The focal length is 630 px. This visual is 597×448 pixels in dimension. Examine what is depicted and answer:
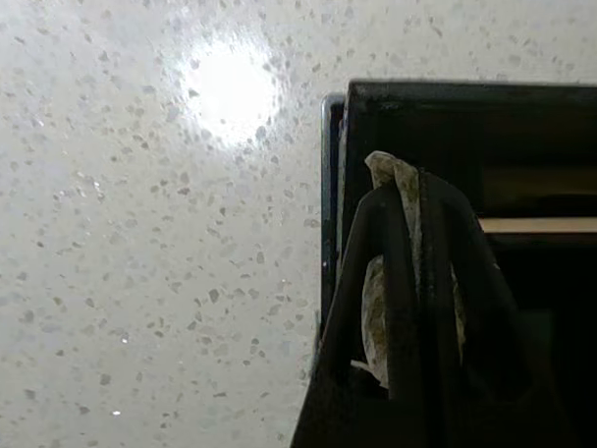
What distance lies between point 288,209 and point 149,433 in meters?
0.10

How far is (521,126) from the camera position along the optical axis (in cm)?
15.6

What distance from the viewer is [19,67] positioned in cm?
24.3

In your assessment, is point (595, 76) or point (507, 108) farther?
point (595, 76)

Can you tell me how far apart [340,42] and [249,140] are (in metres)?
0.05

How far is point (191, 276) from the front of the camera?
23.5cm

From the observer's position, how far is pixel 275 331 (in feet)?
0.76

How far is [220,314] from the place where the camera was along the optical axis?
0.765ft

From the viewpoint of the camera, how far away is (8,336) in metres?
0.24

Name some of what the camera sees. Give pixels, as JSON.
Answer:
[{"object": "tea bag", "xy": [376, 319]}]

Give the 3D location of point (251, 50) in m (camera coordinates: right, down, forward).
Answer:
(-0.017, -0.064, 0.237)

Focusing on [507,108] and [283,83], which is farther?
[283,83]

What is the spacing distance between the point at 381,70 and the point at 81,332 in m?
0.15

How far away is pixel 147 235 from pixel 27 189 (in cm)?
4.7

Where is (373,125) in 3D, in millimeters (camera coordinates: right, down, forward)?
(18, -23, 150)

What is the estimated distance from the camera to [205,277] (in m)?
0.23

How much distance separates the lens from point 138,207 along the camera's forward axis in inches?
9.36

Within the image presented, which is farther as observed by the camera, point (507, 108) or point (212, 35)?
point (212, 35)
